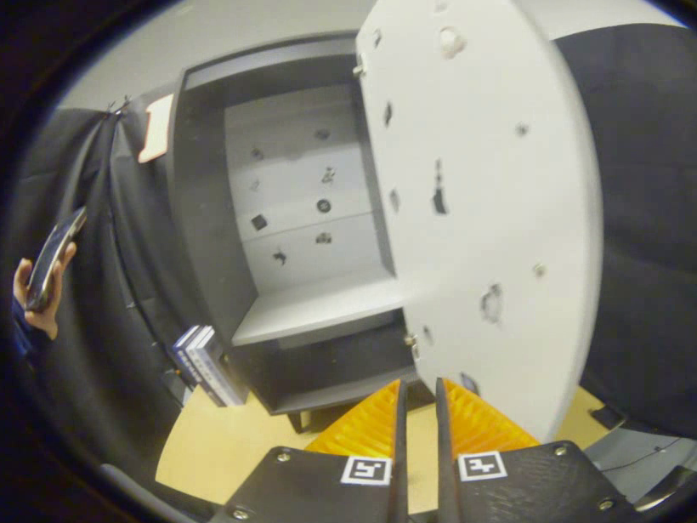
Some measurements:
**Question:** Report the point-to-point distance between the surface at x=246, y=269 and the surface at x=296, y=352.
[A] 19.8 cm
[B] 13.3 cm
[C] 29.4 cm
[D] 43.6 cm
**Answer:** [C]

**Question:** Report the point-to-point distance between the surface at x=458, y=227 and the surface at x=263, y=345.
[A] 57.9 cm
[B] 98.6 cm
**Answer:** [A]

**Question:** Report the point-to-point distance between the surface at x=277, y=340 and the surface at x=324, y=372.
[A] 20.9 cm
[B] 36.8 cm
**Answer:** [A]

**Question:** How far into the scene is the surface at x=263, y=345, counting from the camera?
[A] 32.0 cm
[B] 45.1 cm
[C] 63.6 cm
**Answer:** [C]

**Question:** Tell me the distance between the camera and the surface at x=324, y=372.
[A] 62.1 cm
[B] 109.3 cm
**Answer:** [A]

